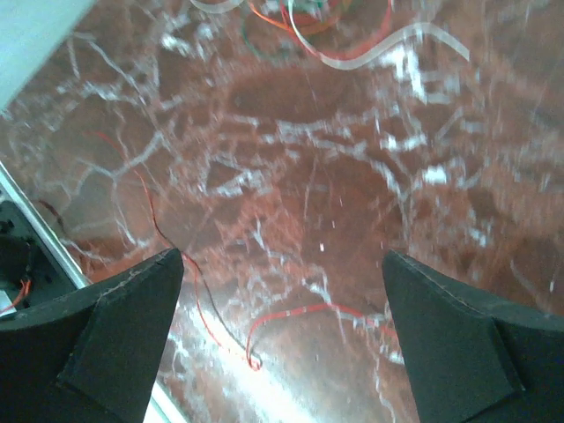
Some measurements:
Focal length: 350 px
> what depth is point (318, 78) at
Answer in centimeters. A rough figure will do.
38 cm.
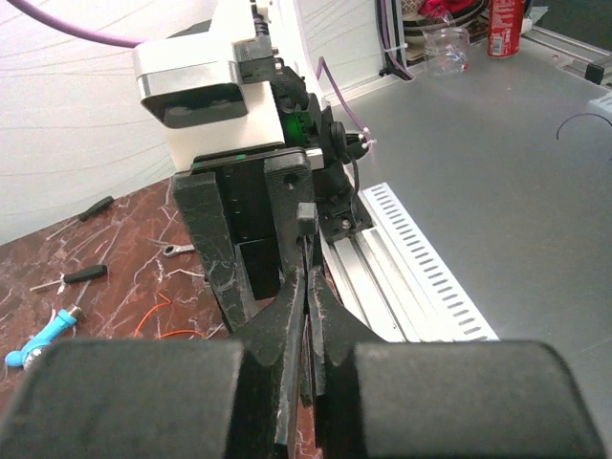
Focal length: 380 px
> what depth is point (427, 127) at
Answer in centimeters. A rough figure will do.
61 cm.
